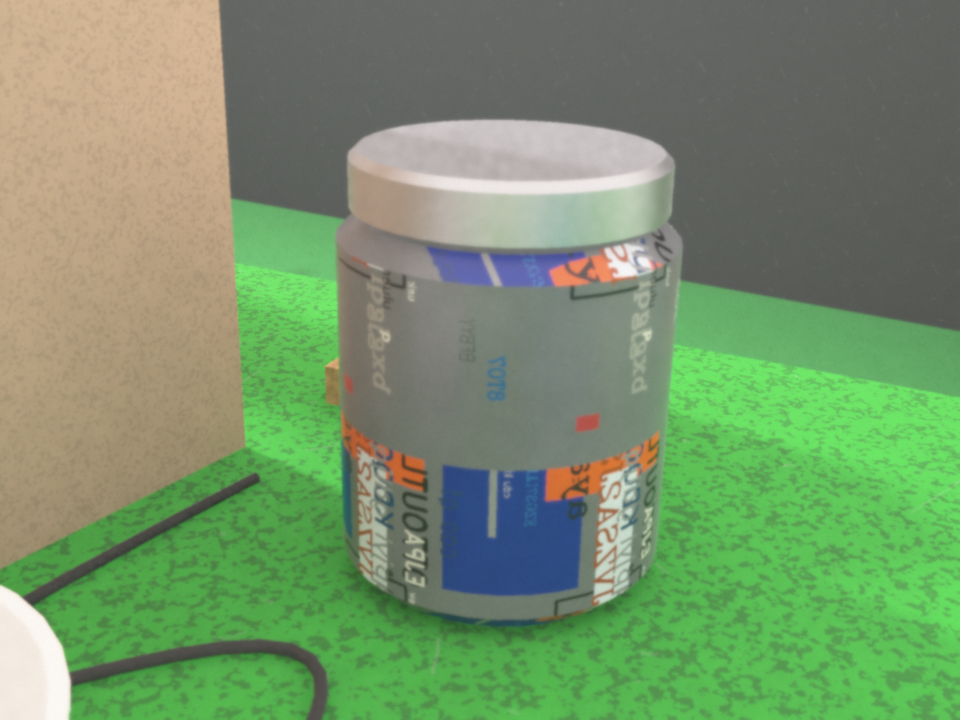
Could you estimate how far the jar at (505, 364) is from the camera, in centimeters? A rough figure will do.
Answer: 24 cm
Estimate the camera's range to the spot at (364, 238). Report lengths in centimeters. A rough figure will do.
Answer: 25 cm
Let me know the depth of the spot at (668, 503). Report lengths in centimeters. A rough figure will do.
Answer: 32 cm
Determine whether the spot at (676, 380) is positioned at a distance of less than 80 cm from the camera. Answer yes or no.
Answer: Yes
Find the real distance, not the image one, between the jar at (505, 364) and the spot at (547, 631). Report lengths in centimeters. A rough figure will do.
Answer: 7 cm
